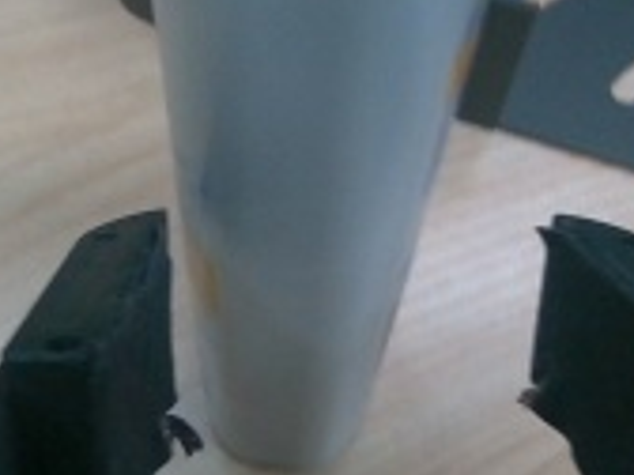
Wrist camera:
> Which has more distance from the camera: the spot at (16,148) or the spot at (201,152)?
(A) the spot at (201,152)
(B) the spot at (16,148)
B
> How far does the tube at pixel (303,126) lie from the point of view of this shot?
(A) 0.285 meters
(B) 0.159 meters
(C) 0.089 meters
C
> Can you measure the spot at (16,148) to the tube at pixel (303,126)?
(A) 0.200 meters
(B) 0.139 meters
B
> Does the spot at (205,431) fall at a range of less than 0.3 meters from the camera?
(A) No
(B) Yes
B
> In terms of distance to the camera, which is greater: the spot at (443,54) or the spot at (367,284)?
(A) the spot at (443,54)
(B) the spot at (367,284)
B
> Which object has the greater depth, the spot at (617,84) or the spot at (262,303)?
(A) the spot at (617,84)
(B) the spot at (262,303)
A
